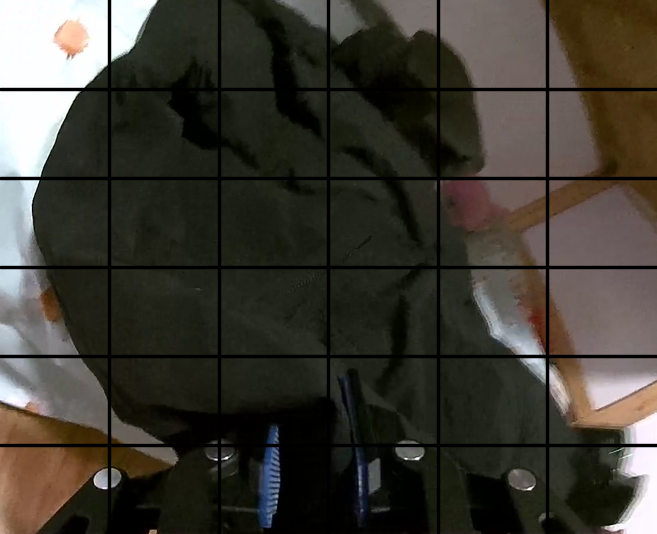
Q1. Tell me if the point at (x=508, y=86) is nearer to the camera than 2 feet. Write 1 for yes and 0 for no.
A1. 0

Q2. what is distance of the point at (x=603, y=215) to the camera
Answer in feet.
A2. 4.6 feet

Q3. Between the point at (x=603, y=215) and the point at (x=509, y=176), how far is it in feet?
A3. 1.7 feet

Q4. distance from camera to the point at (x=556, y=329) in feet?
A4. 4.2 feet

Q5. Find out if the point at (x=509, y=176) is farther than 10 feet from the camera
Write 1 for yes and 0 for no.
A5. 0

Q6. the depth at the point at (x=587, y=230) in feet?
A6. 4.7 feet

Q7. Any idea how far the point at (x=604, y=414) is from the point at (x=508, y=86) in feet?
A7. 4.4 feet

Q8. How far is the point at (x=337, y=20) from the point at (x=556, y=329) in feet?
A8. 4.5 feet

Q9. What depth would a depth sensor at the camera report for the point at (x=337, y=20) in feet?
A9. 2.0 feet

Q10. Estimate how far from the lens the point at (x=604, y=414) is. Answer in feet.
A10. 3.1 feet

